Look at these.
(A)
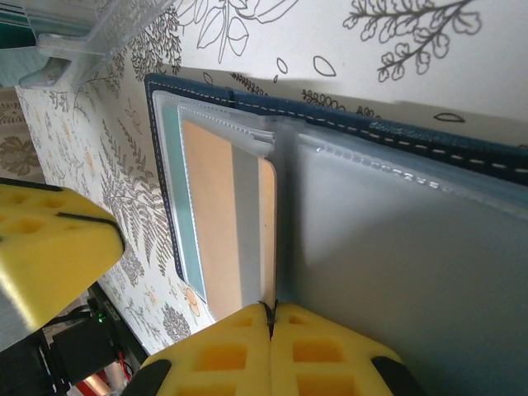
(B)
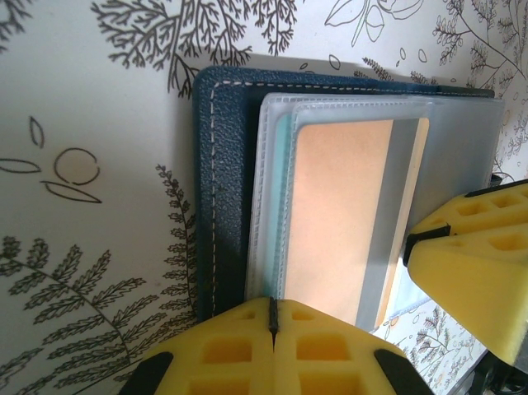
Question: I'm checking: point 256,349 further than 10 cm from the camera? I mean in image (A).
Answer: no

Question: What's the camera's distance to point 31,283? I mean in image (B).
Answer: 6.1 cm

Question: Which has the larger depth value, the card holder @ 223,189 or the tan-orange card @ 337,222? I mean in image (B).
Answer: the tan-orange card

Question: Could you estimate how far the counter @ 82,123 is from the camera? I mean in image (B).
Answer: 5.9 cm

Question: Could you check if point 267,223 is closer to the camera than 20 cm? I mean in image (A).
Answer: yes

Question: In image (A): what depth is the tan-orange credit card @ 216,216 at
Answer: 11.1 cm

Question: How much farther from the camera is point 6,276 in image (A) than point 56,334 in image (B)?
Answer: 3.5 cm

